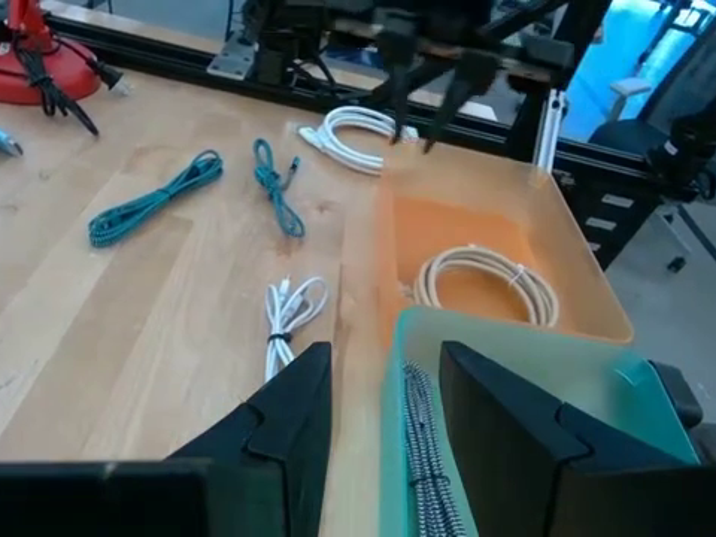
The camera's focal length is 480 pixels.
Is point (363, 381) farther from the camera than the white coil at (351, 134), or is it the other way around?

the white coil at (351, 134)

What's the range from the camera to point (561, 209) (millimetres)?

approx. 508 millimetres

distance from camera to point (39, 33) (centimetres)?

approx. 55 centimetres

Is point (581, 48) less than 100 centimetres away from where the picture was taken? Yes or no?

yes

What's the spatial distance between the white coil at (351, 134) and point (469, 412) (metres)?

approx. 0.61 metres

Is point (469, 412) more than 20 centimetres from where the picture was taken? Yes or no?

no

